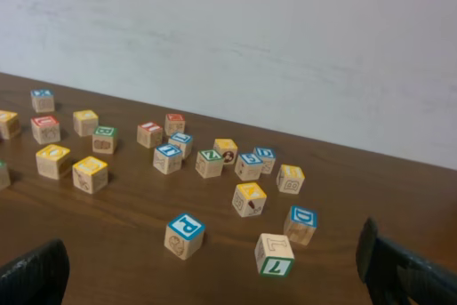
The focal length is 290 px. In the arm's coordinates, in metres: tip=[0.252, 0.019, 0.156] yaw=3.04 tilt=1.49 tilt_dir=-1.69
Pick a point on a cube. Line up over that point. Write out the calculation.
Cube: pixel (184, 228)
Going straight down, the gripper lands: below the image
Gap right in the image ≈ -0.007 m
Gap up in the image ≈ 0.156 m
Image right, in the arm's axes = (cos(yaw), sin(yaw)) = (cos(3.04), sin(3.04)) = (-0.995, 0.101)
Image up, in the arm's axes = (-sin(yaw), cos(yaw)) = (-0.101, -0.995)
Move = gap right · image right + gap up · image up = -0.007 · (-0.995, 0.101) + 0.156 · (-0.101, -0.995) = (-0.009, -0.156) m
Goal = tip + move = (0.252, 0.019) + (-0.009, -0.156) = (0.243, -0.137) m
Distance to move = √((-0.009)² + (-0.156)²) = 0.156 m
Lined up already (within 0.02 m)? 0.156 ≥ 0.02, so no
